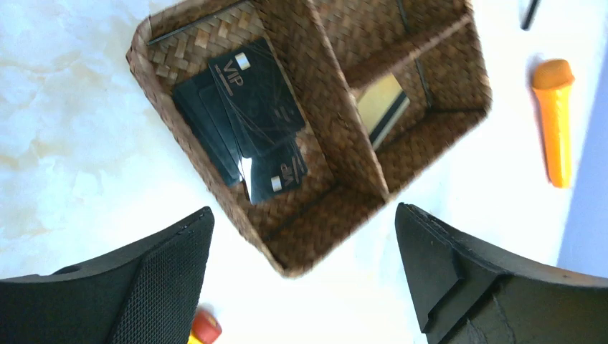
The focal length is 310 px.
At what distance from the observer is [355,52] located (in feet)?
0.997

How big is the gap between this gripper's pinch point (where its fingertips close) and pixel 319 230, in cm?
11.9

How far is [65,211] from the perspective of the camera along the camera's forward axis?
0.215m

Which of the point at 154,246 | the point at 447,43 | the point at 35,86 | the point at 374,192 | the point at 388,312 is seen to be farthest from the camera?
the point at 388,312

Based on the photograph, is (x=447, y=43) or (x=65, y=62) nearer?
(x=65, y=62)

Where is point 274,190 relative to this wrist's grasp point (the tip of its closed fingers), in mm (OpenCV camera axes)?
(-31, -3, 135)

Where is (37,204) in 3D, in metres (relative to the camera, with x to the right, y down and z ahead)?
(-0.184, 0.022, 0.207)

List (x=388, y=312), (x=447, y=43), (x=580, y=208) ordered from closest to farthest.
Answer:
(x=447, y=43)
(x=388, y=312)
(x=580, y=208)

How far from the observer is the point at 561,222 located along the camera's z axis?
1.999 ft

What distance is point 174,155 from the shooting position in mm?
244

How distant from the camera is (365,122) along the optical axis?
0.325 metres

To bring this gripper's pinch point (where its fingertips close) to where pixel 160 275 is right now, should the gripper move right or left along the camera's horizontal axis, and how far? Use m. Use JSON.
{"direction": "left", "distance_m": 0.045}

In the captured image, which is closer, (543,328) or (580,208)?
(543,328)

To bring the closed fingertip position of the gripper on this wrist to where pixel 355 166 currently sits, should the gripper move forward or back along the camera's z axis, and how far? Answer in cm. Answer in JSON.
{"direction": "forward", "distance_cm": 11.9}

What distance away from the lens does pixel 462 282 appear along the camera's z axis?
0.087m

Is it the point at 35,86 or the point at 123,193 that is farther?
the point at 123,193

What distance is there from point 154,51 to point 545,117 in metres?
0.554

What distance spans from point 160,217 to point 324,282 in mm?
185

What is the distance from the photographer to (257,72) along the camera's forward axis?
0.258 metres

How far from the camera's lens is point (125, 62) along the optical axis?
0.218m

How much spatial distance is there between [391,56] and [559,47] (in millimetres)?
422

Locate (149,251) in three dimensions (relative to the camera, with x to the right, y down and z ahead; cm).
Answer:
(-4.6, 2.3, 8.8)

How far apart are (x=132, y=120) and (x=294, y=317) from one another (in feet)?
0.809

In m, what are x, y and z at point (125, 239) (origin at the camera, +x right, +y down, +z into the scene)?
(-0.142, 0.052, 0.237)

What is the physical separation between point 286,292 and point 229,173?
0.466ft

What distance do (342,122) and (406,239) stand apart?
131 millimetres

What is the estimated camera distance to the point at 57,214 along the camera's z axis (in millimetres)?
213
